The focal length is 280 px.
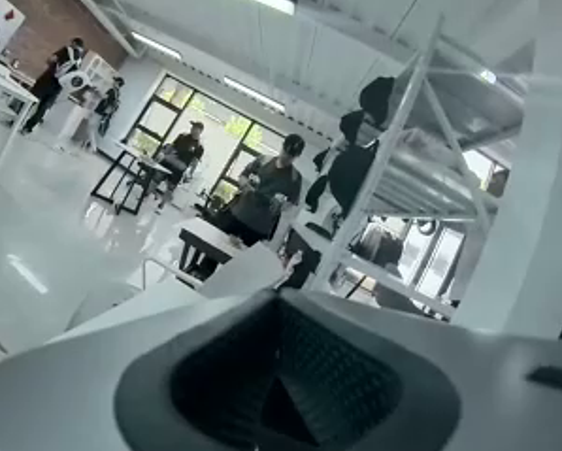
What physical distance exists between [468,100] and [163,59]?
15.368 feet

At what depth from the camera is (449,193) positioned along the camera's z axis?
1096 mm

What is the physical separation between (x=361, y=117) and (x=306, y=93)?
2.768 meters

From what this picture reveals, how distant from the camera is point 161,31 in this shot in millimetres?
3609

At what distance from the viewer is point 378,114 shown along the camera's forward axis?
3.693 feet

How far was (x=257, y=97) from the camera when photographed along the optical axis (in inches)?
162.74

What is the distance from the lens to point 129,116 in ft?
13.347

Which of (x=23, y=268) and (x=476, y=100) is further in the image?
(x=23, y=268)

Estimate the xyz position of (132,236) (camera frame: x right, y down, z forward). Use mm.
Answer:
(-1510, 167, 2772)

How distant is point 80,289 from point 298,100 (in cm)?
370.5

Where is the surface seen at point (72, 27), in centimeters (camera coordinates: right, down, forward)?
(-385.4, -337.7, 357.2)

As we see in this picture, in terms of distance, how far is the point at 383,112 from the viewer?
1.112m

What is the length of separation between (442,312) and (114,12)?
5.733 metres

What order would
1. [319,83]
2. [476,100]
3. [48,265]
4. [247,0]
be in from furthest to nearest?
[319,83] → [247,0] → [48,265] → [476,100]

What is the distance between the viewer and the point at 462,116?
116.1 centimetres

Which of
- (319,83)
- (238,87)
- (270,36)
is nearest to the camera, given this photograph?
(270,36)

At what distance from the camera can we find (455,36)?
1.718 m

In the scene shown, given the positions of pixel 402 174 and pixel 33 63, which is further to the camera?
pixel 33 63

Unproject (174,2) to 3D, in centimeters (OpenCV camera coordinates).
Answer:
(-151.7, -304.4, 301.2)

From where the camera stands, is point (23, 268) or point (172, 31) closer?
point (23, 268)

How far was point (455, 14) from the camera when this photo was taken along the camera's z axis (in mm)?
1507

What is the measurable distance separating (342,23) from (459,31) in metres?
1.014

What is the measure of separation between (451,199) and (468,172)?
30.5 cm
